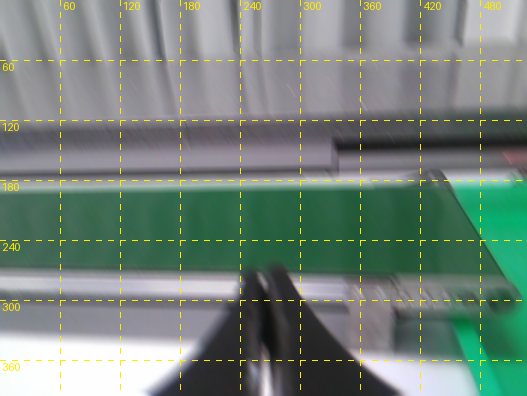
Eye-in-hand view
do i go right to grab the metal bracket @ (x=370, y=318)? yep
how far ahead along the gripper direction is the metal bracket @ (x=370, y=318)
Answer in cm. Projected onto the approach axis, the distance from the fingertips to the metal bracket @ (x=370, y=318) comes to 13.6cm.
